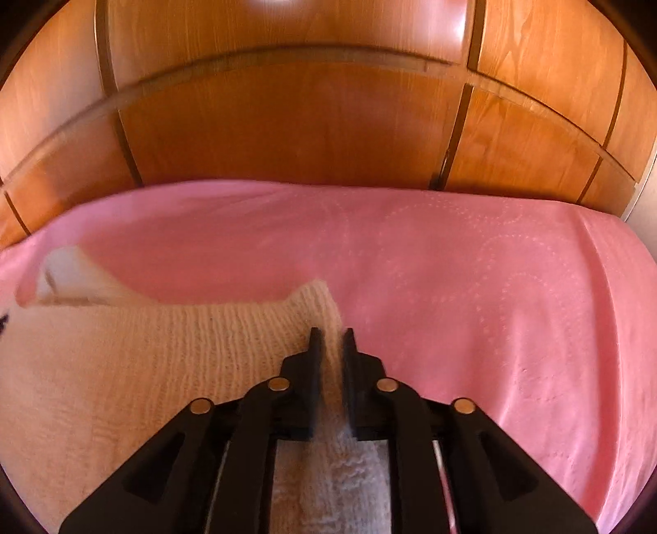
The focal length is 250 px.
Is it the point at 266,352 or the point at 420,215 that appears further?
the point at 420,215

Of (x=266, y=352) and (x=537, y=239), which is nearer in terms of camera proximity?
(x=266, y=352)

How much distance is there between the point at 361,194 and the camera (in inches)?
9.68

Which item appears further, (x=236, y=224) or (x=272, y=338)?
(x=236, y=224)

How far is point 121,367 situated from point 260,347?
11.2 centimetres

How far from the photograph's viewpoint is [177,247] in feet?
0.628

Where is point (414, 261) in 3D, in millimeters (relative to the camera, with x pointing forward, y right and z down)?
(196, 69, -11)

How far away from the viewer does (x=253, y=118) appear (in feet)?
0.707

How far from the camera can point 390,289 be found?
0.177 meters

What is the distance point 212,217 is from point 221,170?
0.078 meters

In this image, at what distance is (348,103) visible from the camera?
0.700 ft

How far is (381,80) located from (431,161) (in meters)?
0.120

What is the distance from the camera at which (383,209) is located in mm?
230

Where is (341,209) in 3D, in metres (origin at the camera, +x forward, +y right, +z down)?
(0.226, 0.011, -0.060)

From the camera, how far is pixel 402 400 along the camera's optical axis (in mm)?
72

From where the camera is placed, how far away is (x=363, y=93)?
0.205 metres

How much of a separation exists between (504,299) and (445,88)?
22.6 centimetres

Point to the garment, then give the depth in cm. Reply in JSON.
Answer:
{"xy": [164, 370], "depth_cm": 13.1}
